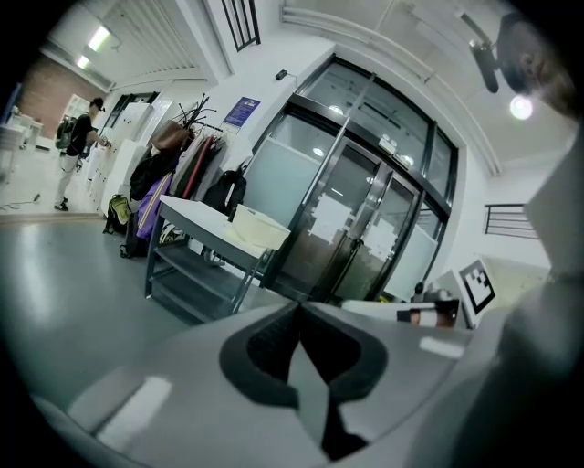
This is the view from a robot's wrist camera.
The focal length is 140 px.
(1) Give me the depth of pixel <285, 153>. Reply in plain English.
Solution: Pixel <285, 153> has a depth from the camera of 177.5 cm.
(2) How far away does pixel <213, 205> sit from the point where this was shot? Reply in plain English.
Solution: The camera sees pixel <213, 205> at a depth of 108.1 cm.
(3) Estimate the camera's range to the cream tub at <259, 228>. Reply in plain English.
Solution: The distance between the lens and the cream tub at <259, 228> is 71.3 cm.
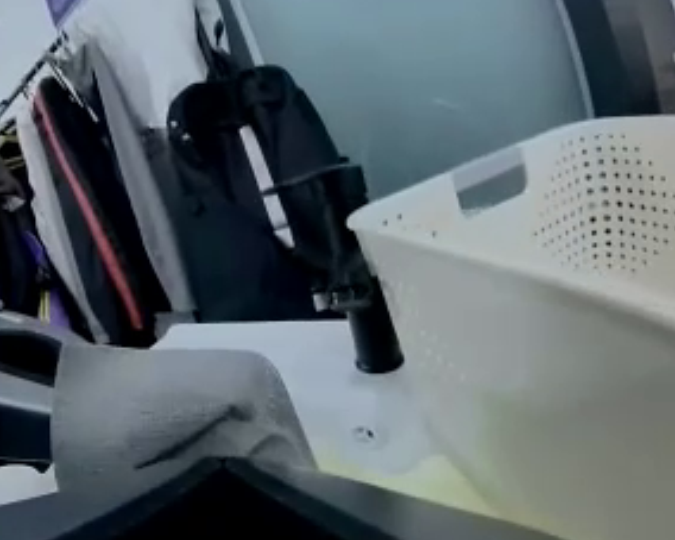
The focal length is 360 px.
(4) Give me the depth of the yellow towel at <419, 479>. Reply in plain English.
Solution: The yellow towel at <419, 479> has a depth from the camera of 25.9 cm.
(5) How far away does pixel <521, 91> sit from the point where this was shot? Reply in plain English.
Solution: The camera sees pixel <521, 91> at a depth of 91.6 cm.
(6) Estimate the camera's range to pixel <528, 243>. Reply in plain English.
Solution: The distance between the lens and pixel <528, 243> is 29.6 cm.
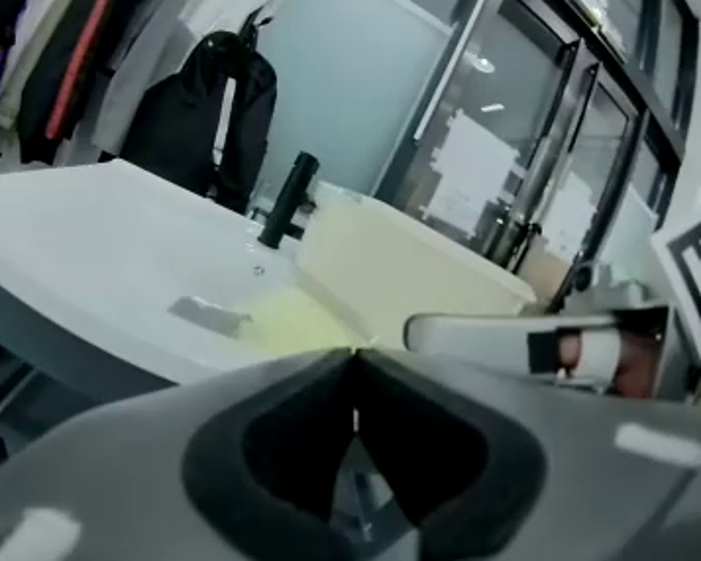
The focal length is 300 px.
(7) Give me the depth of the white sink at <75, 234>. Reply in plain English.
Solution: The white sink at <75, 234> has a depth from the camera of 27.2 cm.
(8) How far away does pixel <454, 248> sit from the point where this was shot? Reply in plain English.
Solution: The camera sees pixel <454, 248> at a depth of 59.0 cm.
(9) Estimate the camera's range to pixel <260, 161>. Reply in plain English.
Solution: The distance between the lens and pixel <260, 161> is 71.3 cm.
